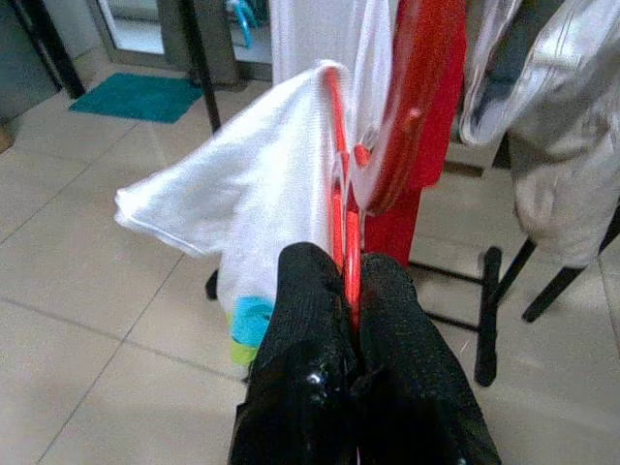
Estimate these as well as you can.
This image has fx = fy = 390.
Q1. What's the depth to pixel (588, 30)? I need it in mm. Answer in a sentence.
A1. It's 350 mm away.

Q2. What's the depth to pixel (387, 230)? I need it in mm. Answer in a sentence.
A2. It's 638 mm away.

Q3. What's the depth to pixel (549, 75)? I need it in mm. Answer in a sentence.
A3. It's 373 mm away.

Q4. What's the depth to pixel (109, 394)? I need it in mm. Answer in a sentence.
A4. It's 832 mm away.

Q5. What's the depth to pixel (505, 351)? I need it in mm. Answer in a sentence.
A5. It's 829 mm away.

